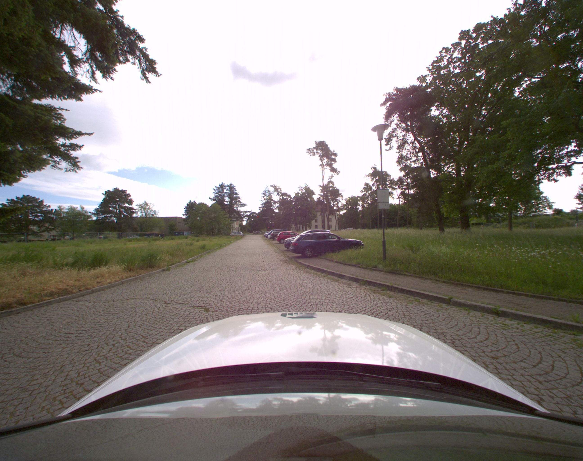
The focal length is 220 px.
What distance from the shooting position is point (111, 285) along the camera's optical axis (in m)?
7.01

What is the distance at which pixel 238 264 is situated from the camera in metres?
10.8

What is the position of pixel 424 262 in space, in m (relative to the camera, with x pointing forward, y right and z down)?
(7.12, 4.20, 1.06)

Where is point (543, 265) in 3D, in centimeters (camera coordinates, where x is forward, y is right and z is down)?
(540, 614, 90)

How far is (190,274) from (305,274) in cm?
450

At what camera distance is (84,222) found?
7952cm

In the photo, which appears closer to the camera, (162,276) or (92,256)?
(162,276)

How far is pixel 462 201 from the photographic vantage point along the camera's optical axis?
32.1 m

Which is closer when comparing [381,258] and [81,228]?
[381,258]

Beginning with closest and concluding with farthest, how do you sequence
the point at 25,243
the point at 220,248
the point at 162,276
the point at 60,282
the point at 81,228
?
the point at 60,282
the point at 162,276
the point at 220,248
the point at 25,243
the point at 81,228

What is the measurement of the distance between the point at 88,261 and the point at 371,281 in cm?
1202

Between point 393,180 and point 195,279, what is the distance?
70.3 m

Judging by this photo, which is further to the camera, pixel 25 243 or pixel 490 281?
pixel 25 243

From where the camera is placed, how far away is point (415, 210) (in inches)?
1140

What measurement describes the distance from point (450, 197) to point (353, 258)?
88.0 feet

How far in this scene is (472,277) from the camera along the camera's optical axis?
5.71m

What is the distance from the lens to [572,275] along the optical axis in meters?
4.96

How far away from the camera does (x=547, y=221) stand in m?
56.7

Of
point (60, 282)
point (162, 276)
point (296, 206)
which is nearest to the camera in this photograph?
point (60, 282)

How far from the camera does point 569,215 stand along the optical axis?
212 ft

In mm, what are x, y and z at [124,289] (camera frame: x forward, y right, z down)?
(6554, -5141, 1775)

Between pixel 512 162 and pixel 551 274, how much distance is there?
43.0ft

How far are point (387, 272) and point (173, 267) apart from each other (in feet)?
31.9
